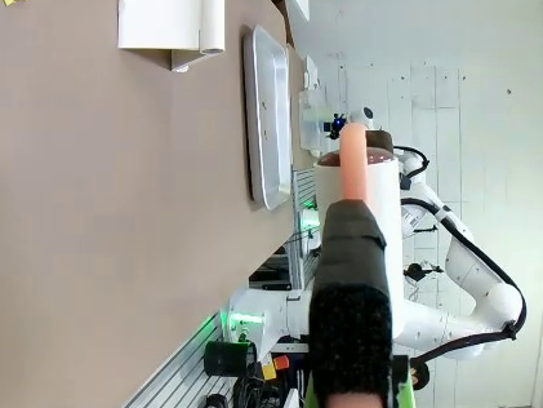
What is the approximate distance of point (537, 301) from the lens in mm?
3709

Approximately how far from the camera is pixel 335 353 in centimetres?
9.0

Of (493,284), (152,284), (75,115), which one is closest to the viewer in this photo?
(75,115)

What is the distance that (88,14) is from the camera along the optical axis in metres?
0.375

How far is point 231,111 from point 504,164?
362.5 cm

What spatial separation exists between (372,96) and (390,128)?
12.97 inches

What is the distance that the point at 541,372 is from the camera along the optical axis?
3.717 meters

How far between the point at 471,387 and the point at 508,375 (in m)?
0.384

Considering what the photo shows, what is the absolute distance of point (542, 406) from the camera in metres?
3.497

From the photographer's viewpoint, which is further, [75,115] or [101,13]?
[101,13]

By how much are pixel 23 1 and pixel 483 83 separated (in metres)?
4.082

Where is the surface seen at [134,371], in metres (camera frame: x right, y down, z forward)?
(-0.140, 0.163, 0.436)

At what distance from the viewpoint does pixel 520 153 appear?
3.683 metres

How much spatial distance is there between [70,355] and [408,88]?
3.988 metres

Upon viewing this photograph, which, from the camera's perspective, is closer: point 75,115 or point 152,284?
point 75,115

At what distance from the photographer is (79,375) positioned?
34.5 cm

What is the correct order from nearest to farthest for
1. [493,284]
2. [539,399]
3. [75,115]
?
[75,115]
[493,284]
[539,399]

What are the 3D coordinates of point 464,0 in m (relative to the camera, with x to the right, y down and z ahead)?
(1.674, -1.857, 3.686)

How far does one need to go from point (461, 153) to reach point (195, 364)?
11.528 feet

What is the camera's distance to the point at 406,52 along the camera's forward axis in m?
3.885

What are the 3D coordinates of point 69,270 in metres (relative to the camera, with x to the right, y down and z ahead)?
(-0.164, 0.050, 0.351)

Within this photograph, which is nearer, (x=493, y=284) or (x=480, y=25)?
(x=493, y=284)

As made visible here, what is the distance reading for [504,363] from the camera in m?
3.817
